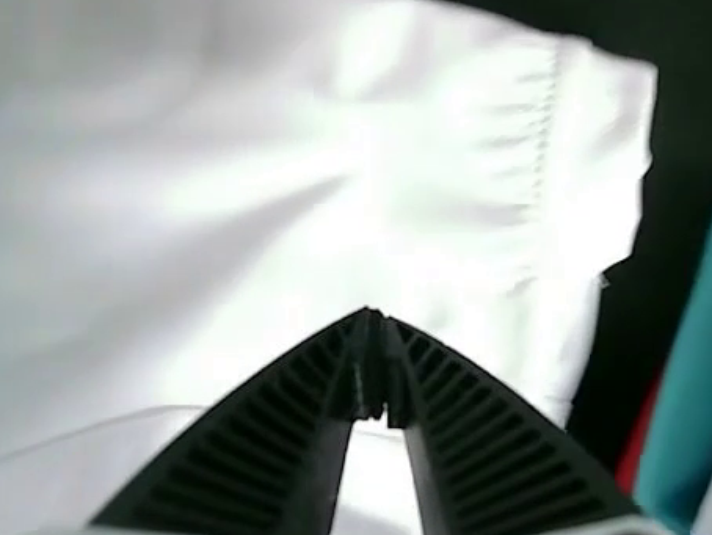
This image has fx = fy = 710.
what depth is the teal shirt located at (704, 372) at 7.3 in
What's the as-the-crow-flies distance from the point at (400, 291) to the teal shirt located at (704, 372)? 3.4 in
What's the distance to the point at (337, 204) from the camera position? 8.2 in
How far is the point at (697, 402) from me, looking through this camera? 7.2 in
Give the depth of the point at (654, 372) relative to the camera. 8.6 in
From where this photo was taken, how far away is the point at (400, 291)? 8.4 in
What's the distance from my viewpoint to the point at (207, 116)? 8.1 in
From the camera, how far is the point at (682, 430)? 7.2 in
